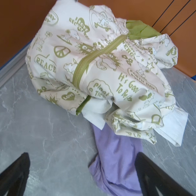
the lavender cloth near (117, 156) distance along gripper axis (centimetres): 10.2
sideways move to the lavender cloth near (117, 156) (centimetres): right: 7.6
